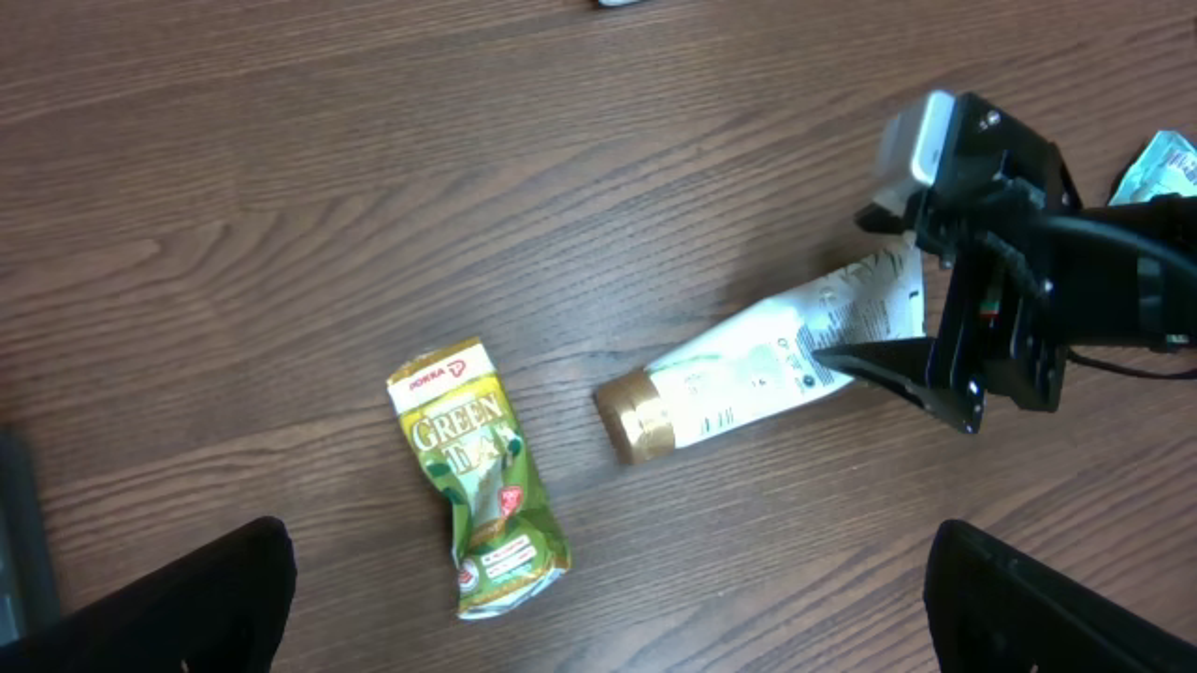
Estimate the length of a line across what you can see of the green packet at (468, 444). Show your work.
True size ≈ 12.8 cm
Edge pixels: (437, 351), (521, 603)
Apparent size = √((521 - 437)² + (603 - 351)²) = 266 px
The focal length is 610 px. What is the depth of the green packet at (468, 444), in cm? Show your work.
Depth = focal length × true size / apparent size = 610 × 12.8 / 266 = 29.4 cm
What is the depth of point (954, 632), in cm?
8.2
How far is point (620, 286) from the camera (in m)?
0.37
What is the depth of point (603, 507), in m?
0.35
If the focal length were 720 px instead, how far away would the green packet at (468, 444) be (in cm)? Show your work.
Depth = focal length × true size / apparent size = 720 × 12.8 / 266 = 34.6 cm
